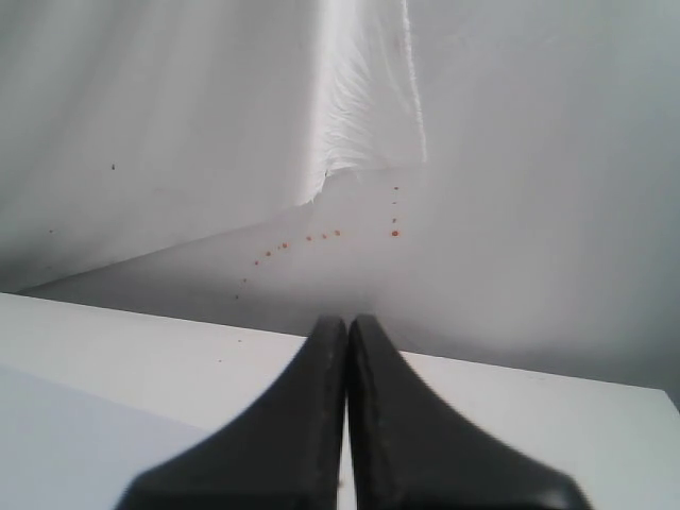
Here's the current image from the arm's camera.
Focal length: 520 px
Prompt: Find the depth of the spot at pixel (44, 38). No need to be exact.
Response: 719 millimetres

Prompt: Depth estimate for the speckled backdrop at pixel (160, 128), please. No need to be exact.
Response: 725 millimetres

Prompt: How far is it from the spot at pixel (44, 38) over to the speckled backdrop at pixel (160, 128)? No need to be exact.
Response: 196 millimetres

